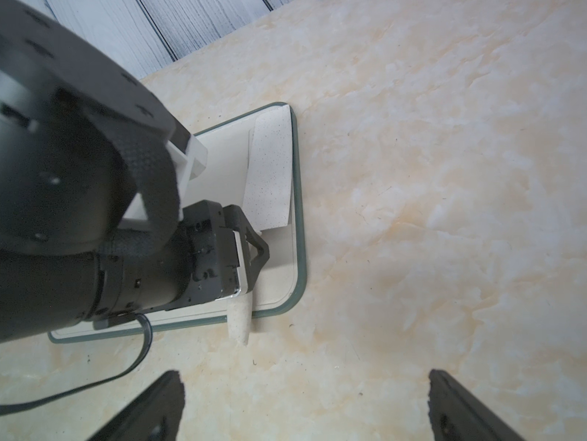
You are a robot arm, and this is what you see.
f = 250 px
> Calculate the distance from the marbled tabletop seen at (494, 191) to pixel (397, 318). (in inches)
Approx. 5.5 inches.
> How far into the scene is the marbled tabletop seen at (494, 191), counting from the camera? (in inches)
Approx. 8.4 inches.
> Can you tell how far pixel (493, 309) is from the camera? (in inches)
Approx. 7.3 inches.
> How far from pixel (79, 43) is pixel (493, 309)? (in inches)
Approx. 11.1 inches.
